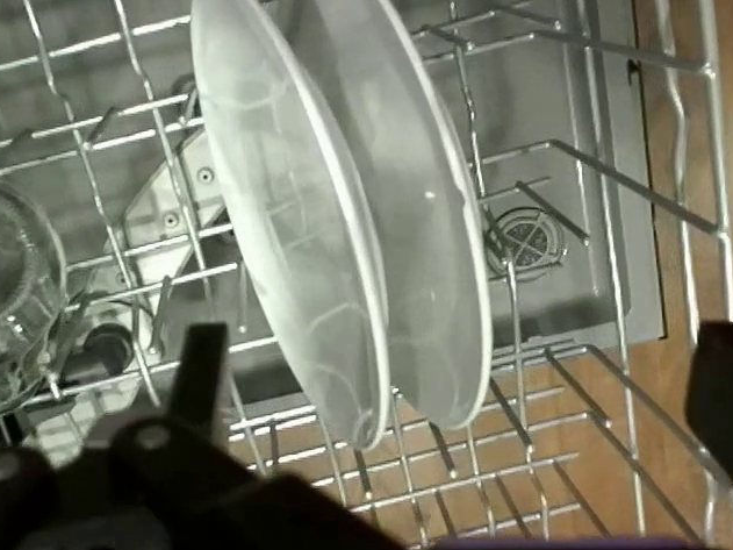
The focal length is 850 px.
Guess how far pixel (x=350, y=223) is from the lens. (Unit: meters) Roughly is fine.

0.26 m.

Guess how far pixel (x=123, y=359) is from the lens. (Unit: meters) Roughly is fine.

0.45 m.

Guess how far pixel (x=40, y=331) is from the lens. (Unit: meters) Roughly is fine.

0.32 m.

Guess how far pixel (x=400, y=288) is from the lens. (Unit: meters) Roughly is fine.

0.29 m.

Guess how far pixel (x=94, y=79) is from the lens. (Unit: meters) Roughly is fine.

0.44 m.

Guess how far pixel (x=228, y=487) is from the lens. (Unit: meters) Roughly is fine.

0.10 m.

